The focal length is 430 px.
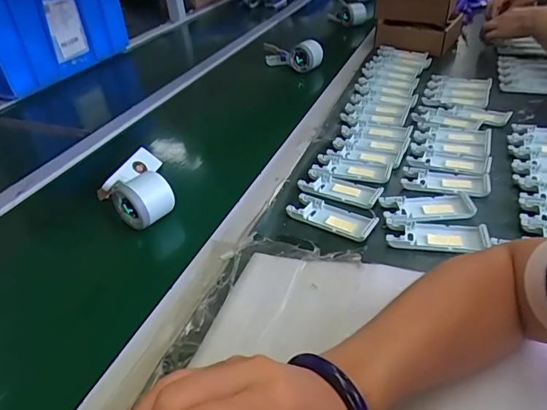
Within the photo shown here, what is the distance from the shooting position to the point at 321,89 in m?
1.00

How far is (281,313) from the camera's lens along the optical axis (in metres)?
0.40

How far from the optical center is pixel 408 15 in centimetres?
96.9

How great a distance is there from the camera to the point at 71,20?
101.9 centimetres

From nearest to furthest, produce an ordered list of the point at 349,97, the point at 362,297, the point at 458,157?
the point at 362,297, the point at 458,157, the point at 349,97

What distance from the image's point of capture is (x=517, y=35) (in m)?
0.83

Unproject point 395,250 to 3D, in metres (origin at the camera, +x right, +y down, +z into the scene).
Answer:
(0.133, 0.050, 0.471)

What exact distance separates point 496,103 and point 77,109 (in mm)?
943

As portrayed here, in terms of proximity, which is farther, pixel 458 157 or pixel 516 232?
pixel 458 157

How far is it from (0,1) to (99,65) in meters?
0.28

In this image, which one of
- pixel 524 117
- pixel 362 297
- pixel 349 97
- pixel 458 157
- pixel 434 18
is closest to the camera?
pixel 362 297

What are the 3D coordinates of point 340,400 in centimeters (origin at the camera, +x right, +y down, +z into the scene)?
(3.6, 10.5, 23.4)

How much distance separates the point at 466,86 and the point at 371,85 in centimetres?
16.4

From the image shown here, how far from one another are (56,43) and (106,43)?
0.14 meters

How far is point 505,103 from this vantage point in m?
0.71

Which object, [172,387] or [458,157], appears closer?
[172,387]

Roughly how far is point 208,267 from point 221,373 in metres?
0.25

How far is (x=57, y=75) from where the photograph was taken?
3.360ft

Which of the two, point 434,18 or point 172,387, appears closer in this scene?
point 172,387

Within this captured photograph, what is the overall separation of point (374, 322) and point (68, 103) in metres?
1.01

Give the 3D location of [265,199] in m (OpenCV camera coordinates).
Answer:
(-0.011, -0.007, 0.555)

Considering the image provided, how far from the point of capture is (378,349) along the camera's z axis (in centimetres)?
28.3

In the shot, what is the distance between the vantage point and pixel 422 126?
2.181 feet
